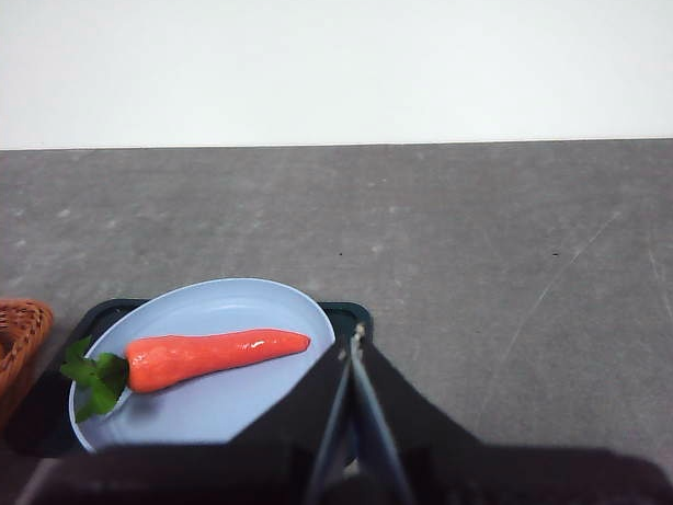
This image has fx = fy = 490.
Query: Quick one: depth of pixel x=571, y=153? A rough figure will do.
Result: The distance between the camera and pixel x=571, y=153 comes out to 698 millimeters.
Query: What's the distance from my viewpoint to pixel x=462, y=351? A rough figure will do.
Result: The depth of pixel x=462, y=351 is 413 millimeters.
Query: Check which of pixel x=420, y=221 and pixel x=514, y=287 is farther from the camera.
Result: When pixel x=420, y=221 and pixel x=514, y=287 are compared by camera distance, the farther is pixel x=420, y=221.
